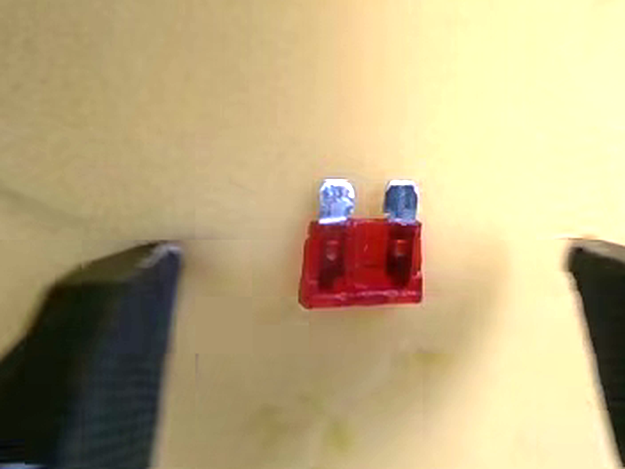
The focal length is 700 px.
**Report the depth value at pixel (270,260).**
roughly 103 millimetres

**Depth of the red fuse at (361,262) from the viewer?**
roughly 105 millimetres

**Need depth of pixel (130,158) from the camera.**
roughly 92 millimetres

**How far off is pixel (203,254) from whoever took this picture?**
roughly 100 millimetres

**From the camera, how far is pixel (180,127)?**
roughly 93 millimetres

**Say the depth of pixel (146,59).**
roughly 89 millimetres

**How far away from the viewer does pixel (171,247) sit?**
roughly 99 millimetres

